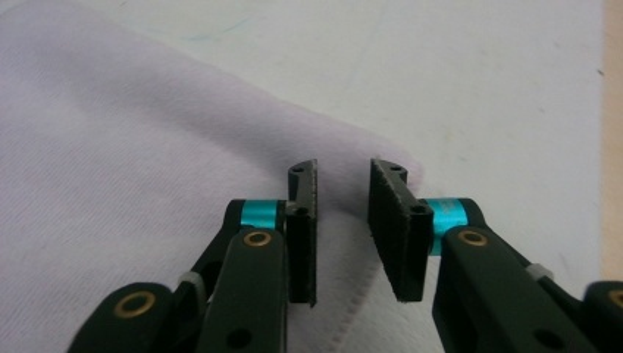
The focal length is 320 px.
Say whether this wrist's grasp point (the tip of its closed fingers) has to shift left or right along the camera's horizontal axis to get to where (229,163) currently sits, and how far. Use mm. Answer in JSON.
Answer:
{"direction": "left", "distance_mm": 39}

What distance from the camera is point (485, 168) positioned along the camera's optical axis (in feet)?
0.47

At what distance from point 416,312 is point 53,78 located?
0.557 feet

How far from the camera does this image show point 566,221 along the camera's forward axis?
13.2cm

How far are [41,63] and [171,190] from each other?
0.275 feet

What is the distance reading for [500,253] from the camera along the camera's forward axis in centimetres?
6.2

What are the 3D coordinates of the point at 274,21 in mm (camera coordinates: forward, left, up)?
(186, 22, 90)

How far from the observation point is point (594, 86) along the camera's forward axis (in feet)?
0.56

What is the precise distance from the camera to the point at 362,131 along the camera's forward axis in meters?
0.11

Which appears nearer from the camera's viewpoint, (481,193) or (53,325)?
(53,325)

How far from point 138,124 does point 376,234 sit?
0.10m

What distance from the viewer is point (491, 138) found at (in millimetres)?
151

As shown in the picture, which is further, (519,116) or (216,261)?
(519,116)

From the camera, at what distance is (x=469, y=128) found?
0.502ft

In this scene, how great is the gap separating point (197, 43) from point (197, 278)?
152 millimetres

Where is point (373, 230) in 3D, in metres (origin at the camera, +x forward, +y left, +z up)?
(0.097, -0.019, -0.016)

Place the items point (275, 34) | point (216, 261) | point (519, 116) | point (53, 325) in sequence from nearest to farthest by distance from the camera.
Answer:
1. point (216, 261)
2. point (53, 325)
3. point (519, 116)
4. point (275, 34)

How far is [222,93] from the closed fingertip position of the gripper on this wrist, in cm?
5.5

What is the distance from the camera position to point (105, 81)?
12.4cm

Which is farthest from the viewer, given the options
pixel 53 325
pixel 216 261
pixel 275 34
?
pixel 275 34

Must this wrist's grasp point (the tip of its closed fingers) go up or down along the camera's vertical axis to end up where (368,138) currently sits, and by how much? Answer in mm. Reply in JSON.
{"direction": "up", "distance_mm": 19}

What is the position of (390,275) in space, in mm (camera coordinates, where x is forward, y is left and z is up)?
(84, -21, -26)

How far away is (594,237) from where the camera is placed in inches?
5.09

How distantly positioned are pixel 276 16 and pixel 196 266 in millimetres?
166

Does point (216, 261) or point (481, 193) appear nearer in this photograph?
point (216, 261)

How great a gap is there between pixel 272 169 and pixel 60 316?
0.08 metres

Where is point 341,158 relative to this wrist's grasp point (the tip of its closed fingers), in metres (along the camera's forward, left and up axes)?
(-0.005, -0.001, 0.013)
